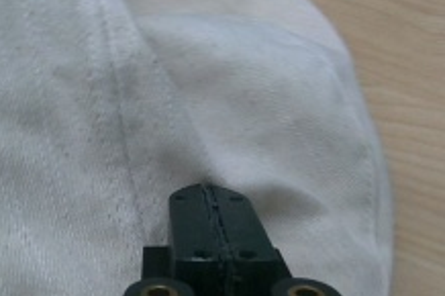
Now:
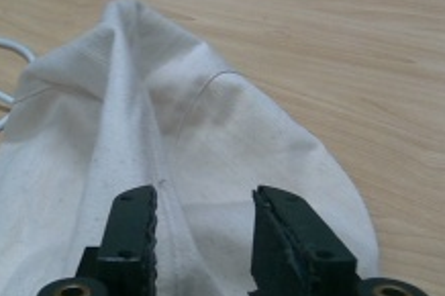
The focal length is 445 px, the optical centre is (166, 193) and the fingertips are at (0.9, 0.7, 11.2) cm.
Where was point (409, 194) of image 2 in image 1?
[403, 62]
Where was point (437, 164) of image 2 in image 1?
[440, 29]
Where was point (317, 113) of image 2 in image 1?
out of view
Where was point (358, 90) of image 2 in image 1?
out of view
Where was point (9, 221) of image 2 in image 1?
out of view
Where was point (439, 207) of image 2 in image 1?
[439, 75]
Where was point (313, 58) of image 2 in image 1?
out of view
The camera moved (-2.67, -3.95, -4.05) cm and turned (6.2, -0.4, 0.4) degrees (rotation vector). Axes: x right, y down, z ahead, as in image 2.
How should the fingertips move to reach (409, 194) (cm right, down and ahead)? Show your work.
Match in image 1: (403, 62)
Lens distortion: small
Corrected for the turn = (403, 62) rotated by (-6.2, 0.4, -0.4) degrees = (400, 111)
Shift in y = 111 − 194 = -83 px
Pixels from centre = 111 − 193 = -82 px
Depth = (focal length × move down − pixels from centre × move ahead) / shift = (445 × (-3.95) − (-82) × (-4.05)) / (-83) = (-1757.75 − 332.1) / (-83) = -2089.85 / (-83) = 25.2 cm
Right of the camera = (x − centre x) × depth / focal length = (409 − 166) × 25.2 / 445 = 13.8 cm
Down from the camera = (y − centre y) × depth / focal length = (194 − 193) × 25.2 / 445 = 0.1 cm
From the fingertips = (right, down, depth) − fingertips = (13.8, 0.1, 25.2) − (0.9, 0.7, 11.2) = (12.9, -0.6, 14.0) cm
Between the fingers? no
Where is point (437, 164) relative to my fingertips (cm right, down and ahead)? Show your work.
Match in image 1: (440, 29)
Lens distortion: small
Corrected for the turn = (440, 29) rotated by (-6.2, 0.4, -0.4) degrees = (434, 79)
Shift in y = 79 − 164 = -85 px
Pixels from centre = 79 − 193 = -114 px
Depth = (focal length × move down − pixels from centre × move ahead) / shift = (445 × (-3.95) − (-114) × (-4.05)) / (-85) = (-1757.75 − 461.7) / (-85) = -2219.45 / (-85) = 26.1 cm
Right of the camera = (x − centre x) × depth / focal length = (437 − 166) × 26.1 / 445 = 15.9 cm
Down from the camera = (y − centre y) × depth / focal length = (164 − 193) × 26.1 / 445 = -1.7 cm
From the fingertips = (right, down, depth) − fingertips = (15.9, -1.7, 26.1) − (0.9, 0.7, 11.2) = (15.0, -2.4, 14.9) cm
Between the fingers? no
